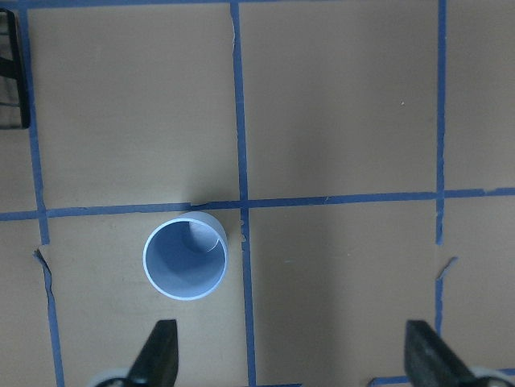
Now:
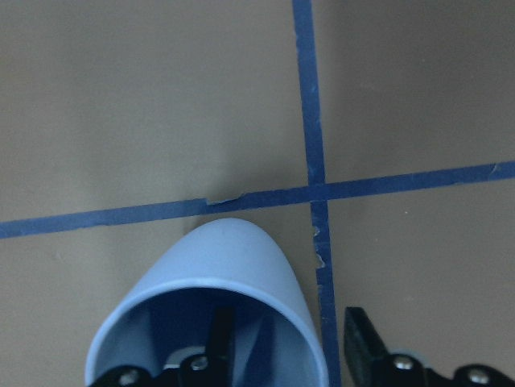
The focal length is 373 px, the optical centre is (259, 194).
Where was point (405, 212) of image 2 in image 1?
[285, 216]
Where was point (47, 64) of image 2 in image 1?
[123, 135]
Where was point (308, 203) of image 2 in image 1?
[239, 208]
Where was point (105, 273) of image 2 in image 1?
[136, 237]
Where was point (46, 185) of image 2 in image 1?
[113, 190]
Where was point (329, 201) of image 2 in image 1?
[249, 208]
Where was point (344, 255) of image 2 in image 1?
[256, 236]
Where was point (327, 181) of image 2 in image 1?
[248, 199]
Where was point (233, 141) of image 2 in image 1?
[206, 176]
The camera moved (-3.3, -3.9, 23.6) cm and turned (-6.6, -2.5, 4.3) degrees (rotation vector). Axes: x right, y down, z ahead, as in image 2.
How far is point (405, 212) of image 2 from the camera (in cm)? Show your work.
Match in image 1: (285, 216)
Lens distortion: small
Without the rotation = (285, 216) rotated by (6.6, 2.5, -4.3) degrees = (301, 170)
Parallax in x = 301 - 405 = -104 px
Pixels from centre = 301 - 259 = 42 px
Depth = (focal length * move right - pixels from centre * move ahead) / parallax = (373 * (-3.3) - 42 * 23.6) / (-104) = (-1230.9 - 991.2) / (-104) = -2222.1 / (-104) = 21.4 cm
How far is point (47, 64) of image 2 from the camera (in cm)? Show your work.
Match in image 1: (123, 135)
Lens distortion: small
Without the rotation = (123, 135) rotated by (6.6, 2.5, -4.3) degrees = (133, 101)
Parallax in x = 133 - 47 = 86 px
Pixels from centre = 133 - 259 = -126 px
Depth = (focal length * move right - pixels from centre * move ahead) / parallax = (373 * (-3.3) - (-126) * 23.6) / 86 = (-1230.9 - (-2973.6)) / 86 = 1742.7 / 86 = 20.3 cm
